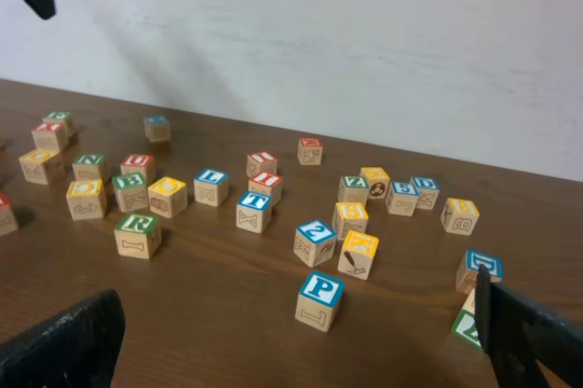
Compared with the jaws, is the cube located at (320,292) on the left or the right?
right
How far in front of the tool tip does the cube located at (320,292) sit along the tool axis, ignoring sideways offset? Give it in centimeters.
14.6
